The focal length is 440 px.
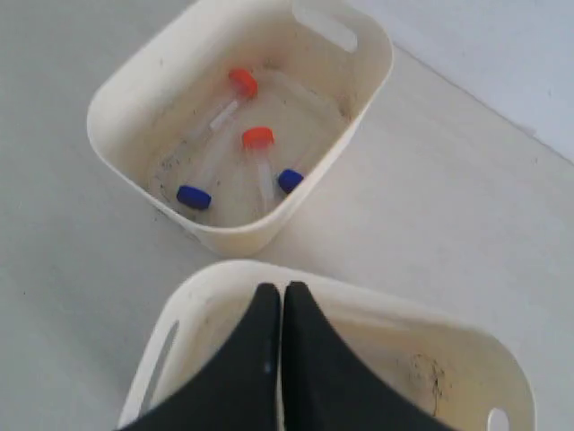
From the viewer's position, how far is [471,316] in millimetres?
429

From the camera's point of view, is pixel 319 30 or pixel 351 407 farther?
pixel 319 30

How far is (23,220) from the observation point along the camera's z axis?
0.45m

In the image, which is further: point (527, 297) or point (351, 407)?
point (527, 297)

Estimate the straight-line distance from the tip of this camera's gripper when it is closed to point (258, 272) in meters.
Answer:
0.20

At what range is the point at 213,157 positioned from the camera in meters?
0.48

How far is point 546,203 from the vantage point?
47.7cm

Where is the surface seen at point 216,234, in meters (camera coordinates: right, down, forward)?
(-0.050, 0.028, 0.319)

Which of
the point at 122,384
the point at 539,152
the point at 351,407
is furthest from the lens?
the point at 539,152

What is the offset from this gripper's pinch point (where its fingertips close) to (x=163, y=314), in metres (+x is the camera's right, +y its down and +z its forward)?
(-0.081, 0.047, 0.176)

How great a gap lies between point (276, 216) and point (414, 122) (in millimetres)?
259

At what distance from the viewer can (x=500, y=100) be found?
50.0 cm

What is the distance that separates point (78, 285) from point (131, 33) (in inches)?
12.01

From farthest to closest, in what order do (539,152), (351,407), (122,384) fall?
(539,152), (122,384), (351,407)

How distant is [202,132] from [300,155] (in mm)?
111

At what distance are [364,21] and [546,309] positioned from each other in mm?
325

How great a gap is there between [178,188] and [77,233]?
0.355 feet

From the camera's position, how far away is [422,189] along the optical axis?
47.7cm

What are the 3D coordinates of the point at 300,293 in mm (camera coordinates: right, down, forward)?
(4, 24, 109)

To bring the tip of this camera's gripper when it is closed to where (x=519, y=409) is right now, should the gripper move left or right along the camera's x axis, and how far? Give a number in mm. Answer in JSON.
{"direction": "right", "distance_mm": 155}

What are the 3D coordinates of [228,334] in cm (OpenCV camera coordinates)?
(-5.3, 12.9, 41.3)

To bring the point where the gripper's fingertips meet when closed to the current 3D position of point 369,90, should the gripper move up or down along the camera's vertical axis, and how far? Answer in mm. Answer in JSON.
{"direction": "up", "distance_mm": 129}

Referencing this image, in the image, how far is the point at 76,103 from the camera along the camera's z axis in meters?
0.50

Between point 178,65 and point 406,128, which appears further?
point 406,128

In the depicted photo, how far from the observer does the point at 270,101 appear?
1.663 feet

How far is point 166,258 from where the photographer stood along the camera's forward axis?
17.29 inches

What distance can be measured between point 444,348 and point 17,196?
0.44 m
